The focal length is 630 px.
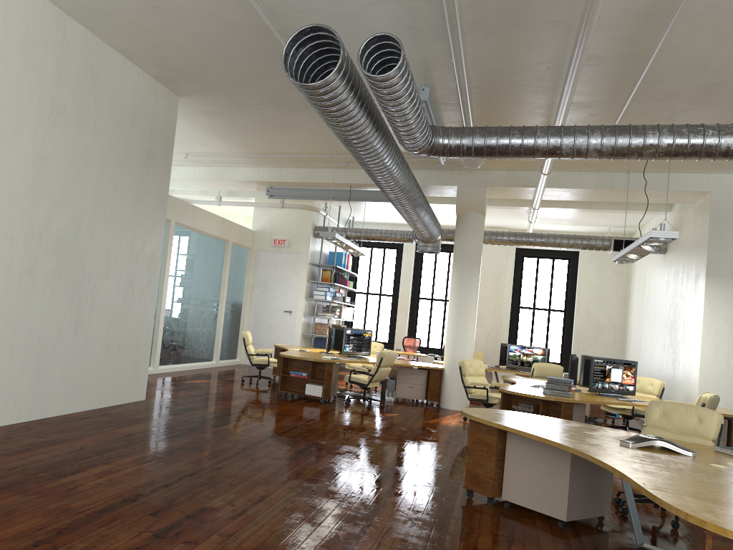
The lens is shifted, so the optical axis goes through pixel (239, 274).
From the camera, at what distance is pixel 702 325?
10.2 m

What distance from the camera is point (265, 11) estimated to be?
637cm

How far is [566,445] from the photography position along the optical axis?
14.7ft

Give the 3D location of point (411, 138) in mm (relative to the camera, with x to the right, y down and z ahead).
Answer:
(1778, -1408, 6553)

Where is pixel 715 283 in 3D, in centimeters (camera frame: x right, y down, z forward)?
(762, 13, 1016)

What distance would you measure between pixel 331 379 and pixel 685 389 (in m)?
5.96

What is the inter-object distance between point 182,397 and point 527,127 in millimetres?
6006

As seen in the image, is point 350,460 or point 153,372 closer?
point 350,460

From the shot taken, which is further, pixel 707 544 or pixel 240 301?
pixel 240 301

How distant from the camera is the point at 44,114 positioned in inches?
264

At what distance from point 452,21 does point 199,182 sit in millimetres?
8528

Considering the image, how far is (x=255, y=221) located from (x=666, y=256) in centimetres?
917

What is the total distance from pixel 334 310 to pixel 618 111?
31.4 feet

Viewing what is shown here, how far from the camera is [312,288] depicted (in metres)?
16.7

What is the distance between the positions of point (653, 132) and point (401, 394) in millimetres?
7041

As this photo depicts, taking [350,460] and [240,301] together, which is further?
[240,301]

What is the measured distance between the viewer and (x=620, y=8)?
18.4 ft

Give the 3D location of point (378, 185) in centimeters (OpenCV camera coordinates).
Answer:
(195, -125, 892)

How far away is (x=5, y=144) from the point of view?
6239 millimetres

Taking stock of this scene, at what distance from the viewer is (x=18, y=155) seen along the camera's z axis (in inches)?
253

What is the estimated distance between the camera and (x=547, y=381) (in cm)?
858

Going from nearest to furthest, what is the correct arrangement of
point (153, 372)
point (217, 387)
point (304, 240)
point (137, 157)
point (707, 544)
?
point (707, 544) < point (137, 157) < point (217, 387) < point (153, 372) < point (304, 240)

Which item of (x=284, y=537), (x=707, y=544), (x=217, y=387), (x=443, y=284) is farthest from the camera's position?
(x=443, y=284)
